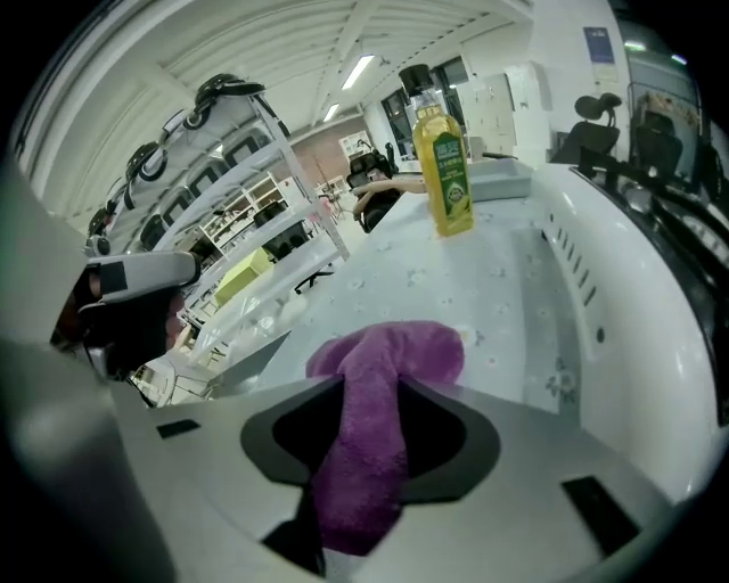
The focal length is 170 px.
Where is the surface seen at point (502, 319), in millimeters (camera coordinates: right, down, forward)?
(109, 21, 119)

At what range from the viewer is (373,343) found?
106 mm

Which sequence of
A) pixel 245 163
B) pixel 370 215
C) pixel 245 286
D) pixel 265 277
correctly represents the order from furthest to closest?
pixel 245 286 > pixel 265 277 > pixel 370 215 > pixel 245 163

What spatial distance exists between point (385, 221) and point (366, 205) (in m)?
1.510

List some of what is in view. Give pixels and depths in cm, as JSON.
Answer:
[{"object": "cloth", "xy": [392, 353], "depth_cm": 10.2}]

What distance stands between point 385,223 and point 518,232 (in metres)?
0.224

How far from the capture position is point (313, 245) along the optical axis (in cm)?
148.0

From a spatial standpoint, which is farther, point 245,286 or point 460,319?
point 245,286

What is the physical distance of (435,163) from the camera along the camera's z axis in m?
0.154

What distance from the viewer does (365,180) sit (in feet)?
5.617

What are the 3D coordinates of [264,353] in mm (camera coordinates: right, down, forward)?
(-955, 551, 1390)

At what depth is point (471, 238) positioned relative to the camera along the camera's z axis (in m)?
0.198

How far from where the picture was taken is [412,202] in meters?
0.347

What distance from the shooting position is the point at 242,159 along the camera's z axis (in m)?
0.768

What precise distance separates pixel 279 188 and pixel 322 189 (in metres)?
1.400

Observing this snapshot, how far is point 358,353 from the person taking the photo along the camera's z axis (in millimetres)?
103

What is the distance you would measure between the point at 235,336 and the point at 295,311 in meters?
1.204

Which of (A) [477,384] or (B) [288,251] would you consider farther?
(B) [288,251]
